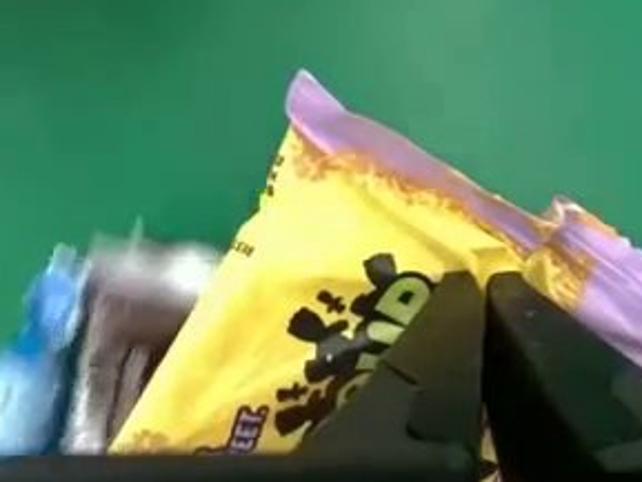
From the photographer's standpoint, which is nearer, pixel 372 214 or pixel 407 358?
pixel 407 358

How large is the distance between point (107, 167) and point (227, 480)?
13.4 centimetres

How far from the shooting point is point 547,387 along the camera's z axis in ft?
0.232

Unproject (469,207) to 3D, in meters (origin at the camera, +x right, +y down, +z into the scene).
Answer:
(0.023, -0.005, 0.110)

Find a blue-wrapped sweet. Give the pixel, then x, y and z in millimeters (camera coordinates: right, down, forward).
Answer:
(49, 380), at (-49, 25, 141)

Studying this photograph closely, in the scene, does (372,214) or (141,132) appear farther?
(141,132)

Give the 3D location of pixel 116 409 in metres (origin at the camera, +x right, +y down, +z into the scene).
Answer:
(-0.036, 0.030, 0.136)

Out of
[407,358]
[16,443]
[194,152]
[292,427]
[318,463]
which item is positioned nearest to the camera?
[318,463]

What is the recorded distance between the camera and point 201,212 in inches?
6.33

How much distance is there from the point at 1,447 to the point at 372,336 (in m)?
0.077

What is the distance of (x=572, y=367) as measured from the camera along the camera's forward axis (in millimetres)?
73

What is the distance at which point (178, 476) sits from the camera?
3.7 cm

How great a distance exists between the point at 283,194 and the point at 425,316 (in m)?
0.035

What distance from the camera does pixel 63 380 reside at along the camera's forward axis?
14.1cm

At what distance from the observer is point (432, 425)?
63mm

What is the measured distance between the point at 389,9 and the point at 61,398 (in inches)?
4.08

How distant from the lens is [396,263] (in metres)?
0.107

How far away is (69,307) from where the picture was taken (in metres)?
0.140
